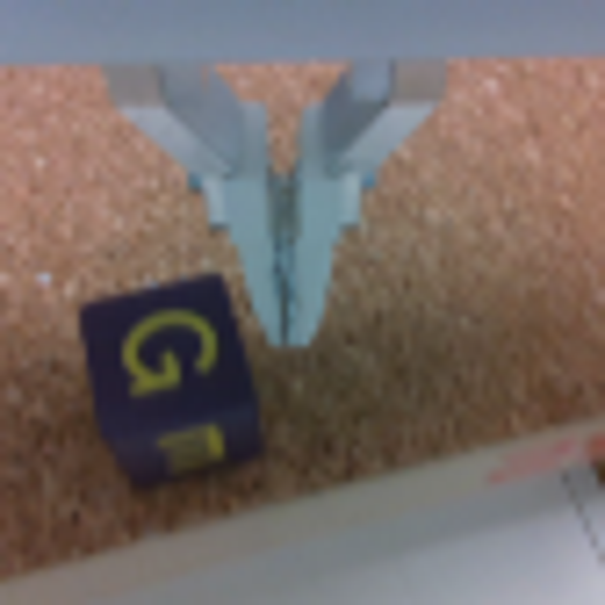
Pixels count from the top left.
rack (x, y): Not found.
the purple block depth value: 16.5 centimeters.
